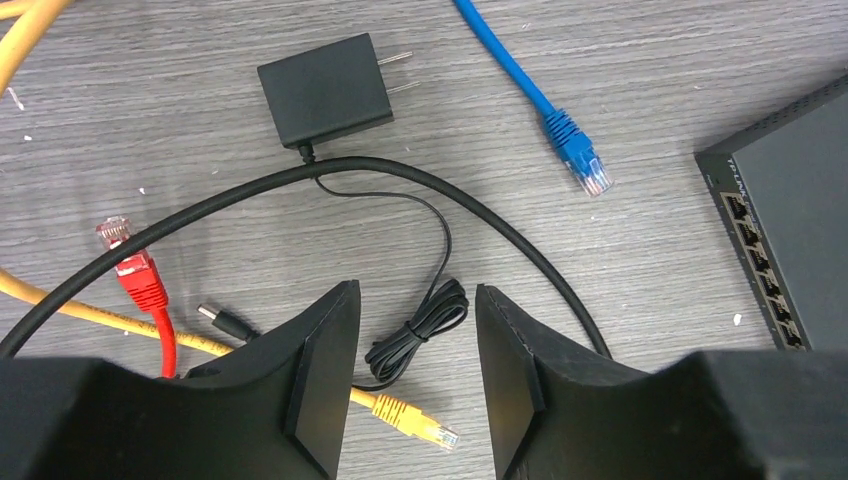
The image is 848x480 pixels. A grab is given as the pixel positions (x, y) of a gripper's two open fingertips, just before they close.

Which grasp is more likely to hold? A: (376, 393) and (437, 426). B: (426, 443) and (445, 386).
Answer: B

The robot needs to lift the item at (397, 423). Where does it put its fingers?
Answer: [[395, 432], [423, 377]]

